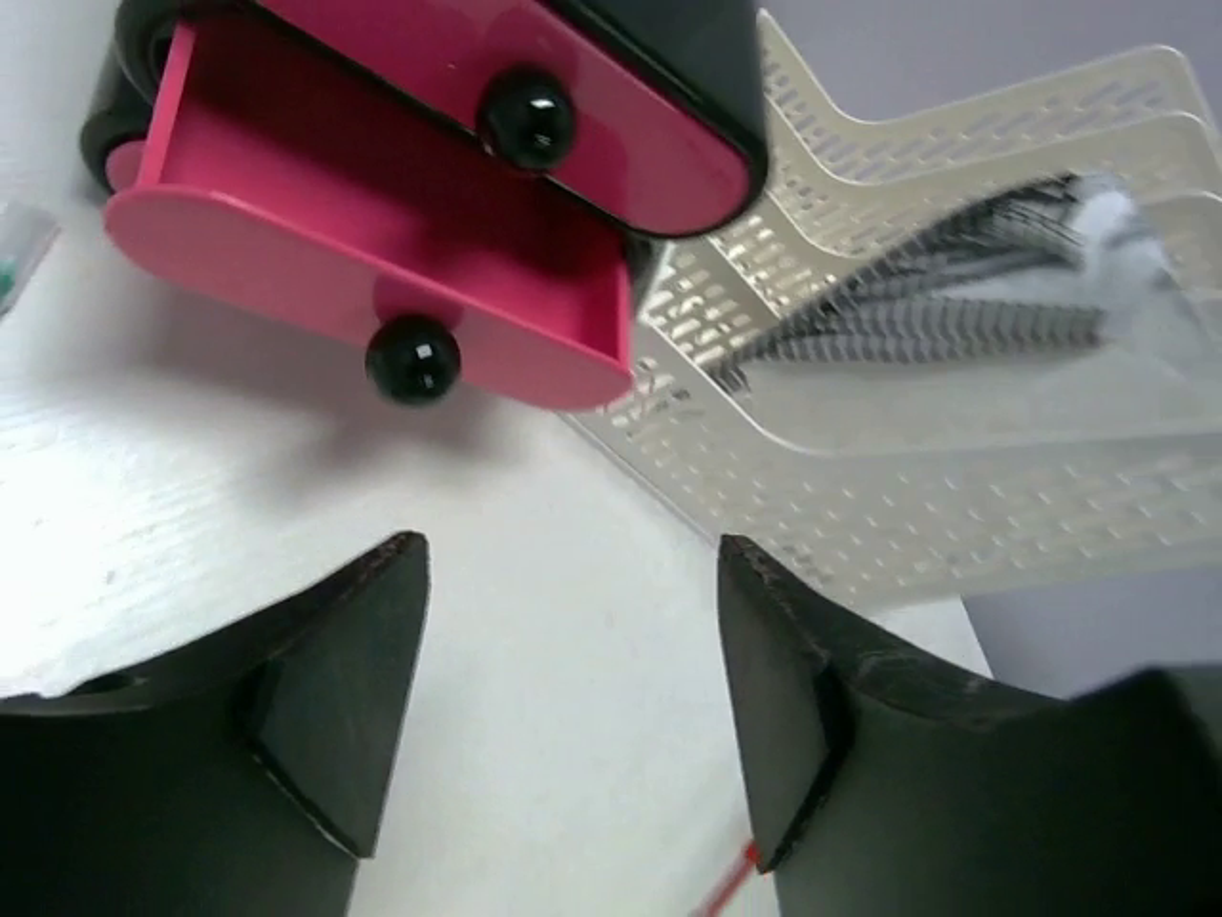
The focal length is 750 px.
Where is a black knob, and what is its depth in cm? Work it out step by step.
Location: (527, 115)
Opposite edges: (481, 103), (575, 134)
Span in pixels = √((575 - 481)² + (134 - 103)²) = 99 px
Real span ≈ 2.8 cm
Distance = focal length × real span / span in pixels = 750 × 2.8 / 99 = 21.2 cm
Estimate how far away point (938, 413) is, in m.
0.376
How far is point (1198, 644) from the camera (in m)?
0.623
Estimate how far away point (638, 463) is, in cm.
42.5
